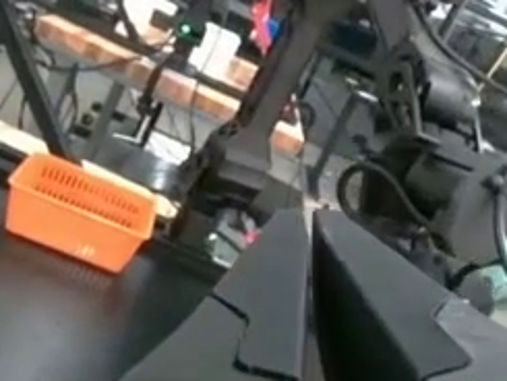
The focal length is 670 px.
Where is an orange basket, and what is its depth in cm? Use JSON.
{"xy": [81, 212], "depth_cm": 68.2}
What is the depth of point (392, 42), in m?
0.560
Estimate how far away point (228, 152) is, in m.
0.769
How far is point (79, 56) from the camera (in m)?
1.741
